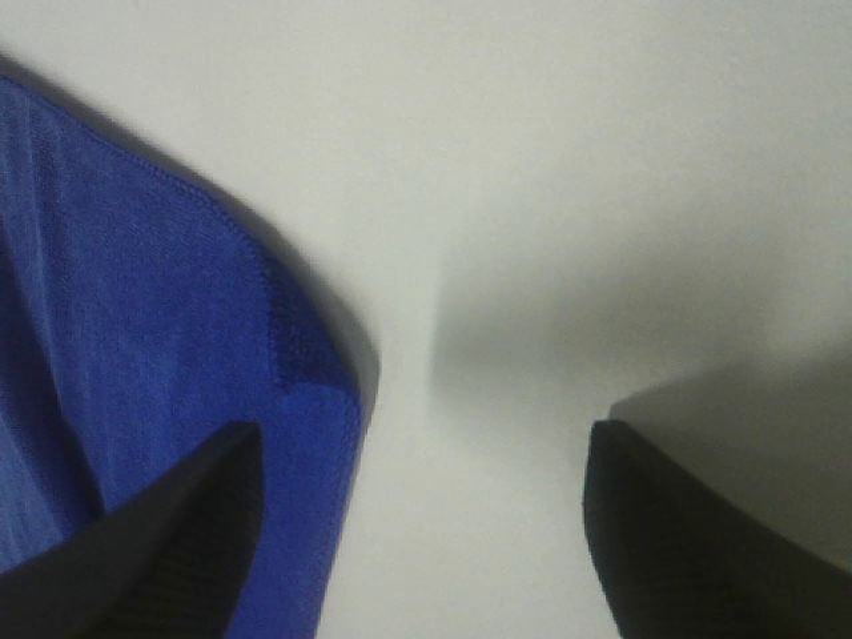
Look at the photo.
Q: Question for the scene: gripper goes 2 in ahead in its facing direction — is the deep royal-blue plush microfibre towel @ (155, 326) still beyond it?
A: Yes.
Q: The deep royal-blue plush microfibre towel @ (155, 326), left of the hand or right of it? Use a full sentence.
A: Relative to the end effector, the deep royal-blue plush microfibre towel @ (155, 326) falls on the left.
